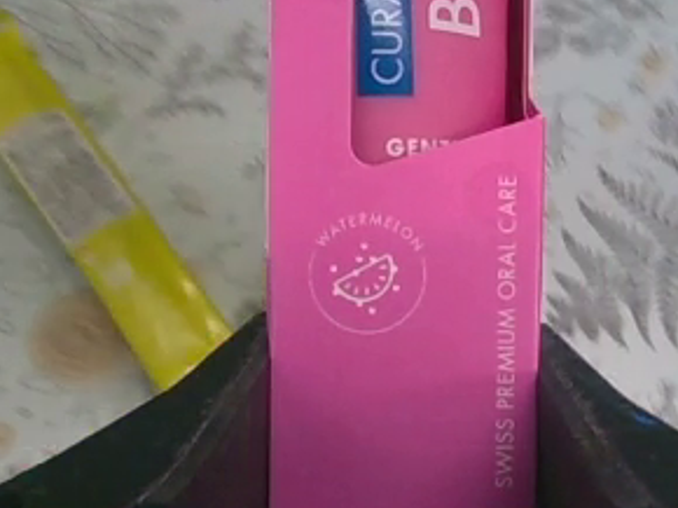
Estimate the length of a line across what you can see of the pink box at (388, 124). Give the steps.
Real span ≈ 3.7 cm
Edges: (270, 124), (543, 124)
Span in pixels = 543 − 270 = 273 px
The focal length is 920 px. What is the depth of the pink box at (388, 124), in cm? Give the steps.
Depth = focal length × real span ÷ span in pixels = 920 × 3.7 ÷ 273 = 12.5 cm
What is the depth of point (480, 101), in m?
0.133
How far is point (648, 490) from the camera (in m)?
0.080
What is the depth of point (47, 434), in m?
0.377
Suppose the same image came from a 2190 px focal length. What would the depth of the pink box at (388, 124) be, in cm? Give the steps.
Depth = focal length × real span ÷ span in pixels = 2190 × 3.7 ÷ 273 = 29.7 cm
